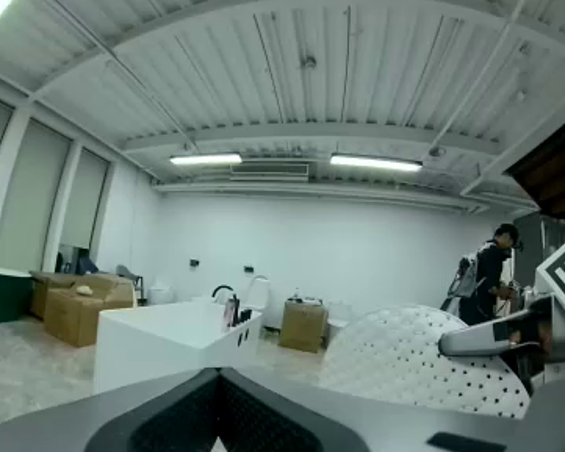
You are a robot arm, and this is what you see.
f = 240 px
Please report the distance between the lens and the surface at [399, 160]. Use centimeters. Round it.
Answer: I'd say 306 cm.
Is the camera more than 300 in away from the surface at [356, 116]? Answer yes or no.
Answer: No
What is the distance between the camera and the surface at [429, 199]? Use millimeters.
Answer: Estimated at 3792 mm.
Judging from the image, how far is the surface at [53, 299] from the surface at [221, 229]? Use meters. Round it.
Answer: Roughly 3.26 m.
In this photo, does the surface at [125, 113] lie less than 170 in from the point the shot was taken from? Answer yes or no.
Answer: Yes
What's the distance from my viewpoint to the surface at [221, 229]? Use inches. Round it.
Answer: It's 180 in away.
